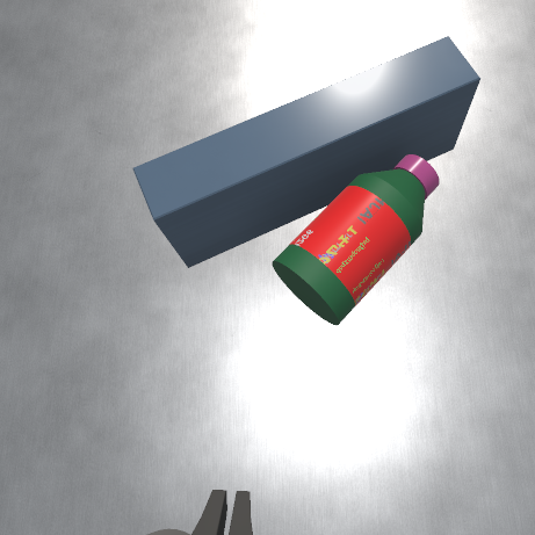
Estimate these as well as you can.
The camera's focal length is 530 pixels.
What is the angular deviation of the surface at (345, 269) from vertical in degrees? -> 61°
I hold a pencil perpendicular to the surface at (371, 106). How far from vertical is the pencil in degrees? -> 0°
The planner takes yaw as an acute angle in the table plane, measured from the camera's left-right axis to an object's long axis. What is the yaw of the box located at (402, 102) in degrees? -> 24°
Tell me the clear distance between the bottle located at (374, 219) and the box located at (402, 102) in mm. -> 4 millimetres
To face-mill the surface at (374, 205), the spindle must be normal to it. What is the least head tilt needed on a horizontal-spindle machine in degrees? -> 89°
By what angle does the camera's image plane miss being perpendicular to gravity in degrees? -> 21°
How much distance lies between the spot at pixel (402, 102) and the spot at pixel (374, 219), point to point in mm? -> 73 millimetres
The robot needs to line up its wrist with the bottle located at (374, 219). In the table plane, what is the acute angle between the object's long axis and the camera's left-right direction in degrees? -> 46°
